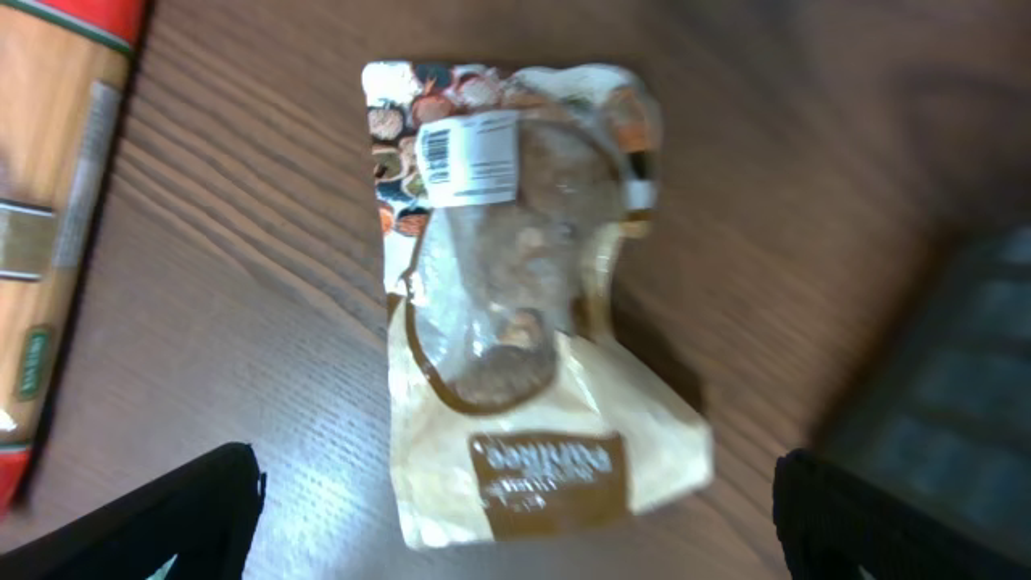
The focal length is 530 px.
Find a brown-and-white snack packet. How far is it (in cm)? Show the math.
Pixel: (550, 442)
Edge pixels: (523, 69), (557, 532)
Size in pixels = √((557 - 523)² + (532 - 69)²) = 464 px
Physical size ≈ 20.5 cm
Distance from the camera = focal length × physical size / size in pixels = 530 × 20.5 / 464 = 23.4 cm
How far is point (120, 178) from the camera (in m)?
0.239
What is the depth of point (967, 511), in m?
0.176
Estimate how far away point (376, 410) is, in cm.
25.4
